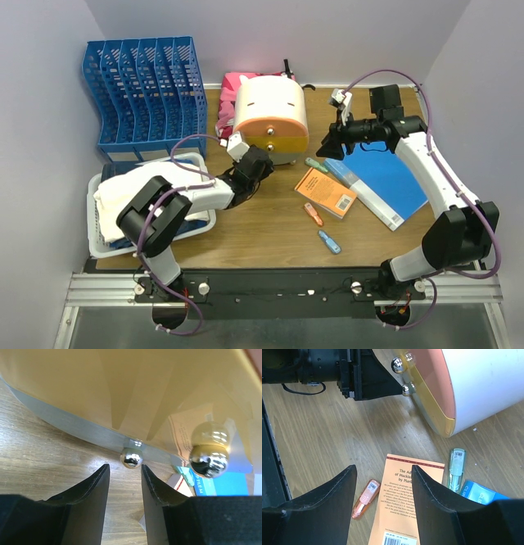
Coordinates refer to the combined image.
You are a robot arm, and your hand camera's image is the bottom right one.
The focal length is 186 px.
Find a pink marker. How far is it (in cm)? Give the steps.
Pixel: (365, 499)
Opposite edges: (354, 518), (377, 481)
Span in pixels = sqrt((377 - 354)^2 + (518 - 481)^2) = 44 px
True span: about 8.7 cm
Distance from the camera = focal length * true span / span in pixels = 186 * 8.7 / 44 = 36.8 cm
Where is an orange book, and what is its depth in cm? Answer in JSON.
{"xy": [404, 510], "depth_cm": 32.7}
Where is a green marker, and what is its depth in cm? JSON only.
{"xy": [455, 468], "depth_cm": 32.7}
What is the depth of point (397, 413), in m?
0.385
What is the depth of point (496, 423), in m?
0.338
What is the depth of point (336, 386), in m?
0.429
